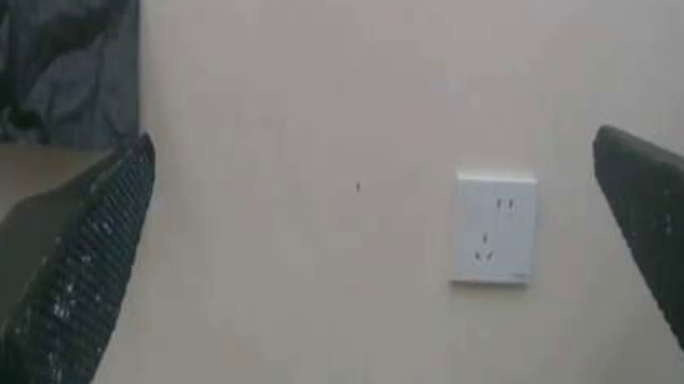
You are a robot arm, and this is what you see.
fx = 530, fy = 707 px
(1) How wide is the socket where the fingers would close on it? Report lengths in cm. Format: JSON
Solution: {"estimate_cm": 9.6}
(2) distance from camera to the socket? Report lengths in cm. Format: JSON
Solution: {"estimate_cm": 58.6}
